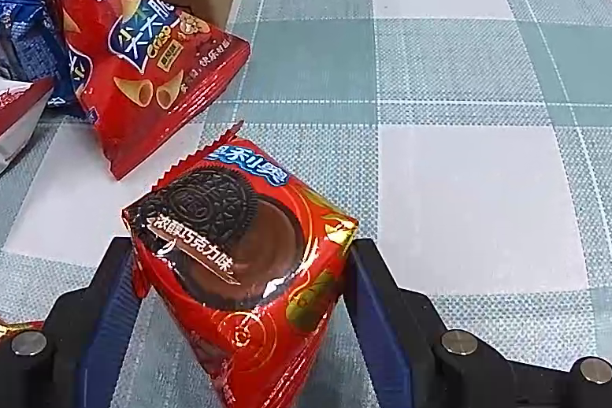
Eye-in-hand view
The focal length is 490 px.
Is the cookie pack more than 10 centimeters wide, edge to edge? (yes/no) No.
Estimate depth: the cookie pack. Maybe 10.3 centimeters.
